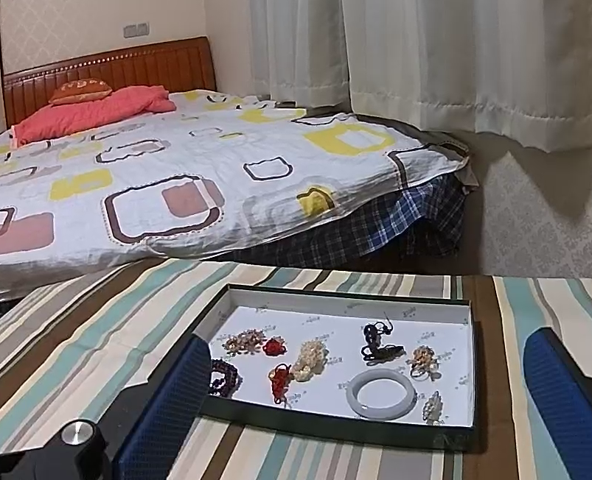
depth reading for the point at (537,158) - 967 mm
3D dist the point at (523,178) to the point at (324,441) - 897 mm
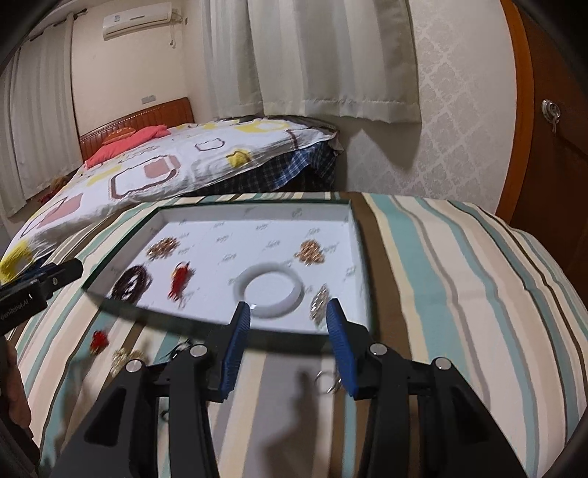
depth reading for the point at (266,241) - 301 mm
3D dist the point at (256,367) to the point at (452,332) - 185 mm
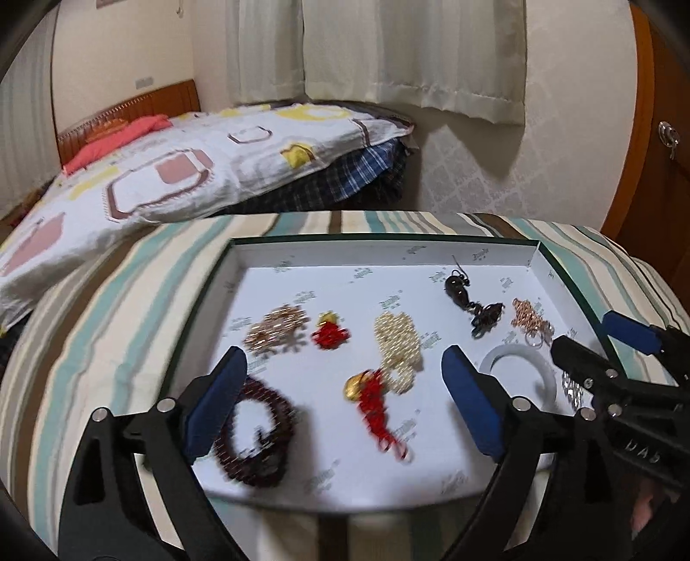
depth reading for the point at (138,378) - 155 mm
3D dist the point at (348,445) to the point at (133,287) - 281 mm
